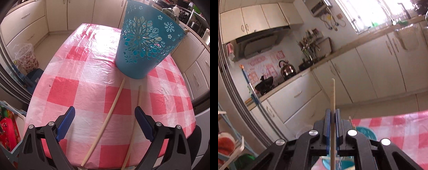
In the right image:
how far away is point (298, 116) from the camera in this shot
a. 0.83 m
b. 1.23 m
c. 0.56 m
b
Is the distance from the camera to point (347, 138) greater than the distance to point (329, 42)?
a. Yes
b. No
b
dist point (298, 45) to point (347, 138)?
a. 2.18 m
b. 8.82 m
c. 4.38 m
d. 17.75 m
a
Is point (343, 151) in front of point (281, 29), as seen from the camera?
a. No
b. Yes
b
